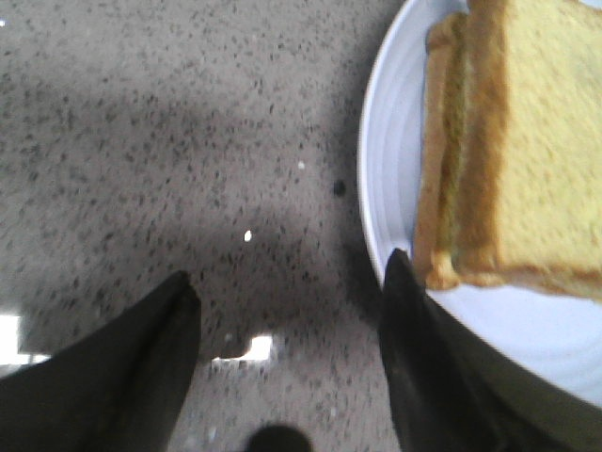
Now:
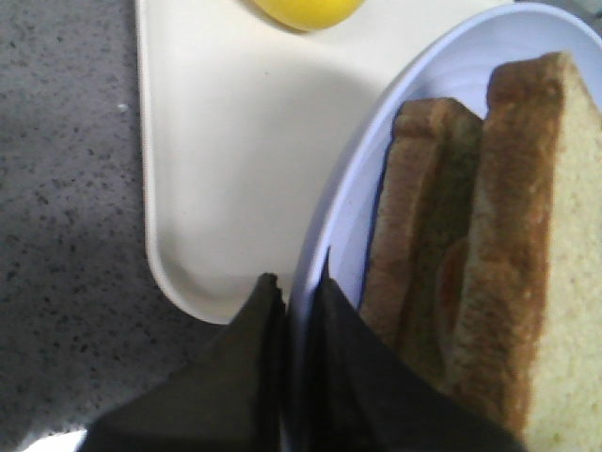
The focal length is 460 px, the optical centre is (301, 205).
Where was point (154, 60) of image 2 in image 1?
out of view
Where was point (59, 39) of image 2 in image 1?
out of view
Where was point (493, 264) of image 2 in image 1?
moved
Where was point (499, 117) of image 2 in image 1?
moved
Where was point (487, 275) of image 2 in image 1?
moved
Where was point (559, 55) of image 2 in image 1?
out of view
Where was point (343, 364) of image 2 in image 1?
on the gripper
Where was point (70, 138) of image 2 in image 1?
out of view
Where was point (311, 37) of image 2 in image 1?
out of view
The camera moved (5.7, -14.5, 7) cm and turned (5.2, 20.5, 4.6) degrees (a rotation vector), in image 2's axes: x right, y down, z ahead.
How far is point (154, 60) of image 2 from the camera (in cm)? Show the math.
Match in image 1: out of view, so can't triangulate
Estimated depth ≈ 22.0 cm
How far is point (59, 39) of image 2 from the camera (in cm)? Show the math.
Match in image 1: out of view, so can't triangulate
Estimated depth ≈ 19.8 cm
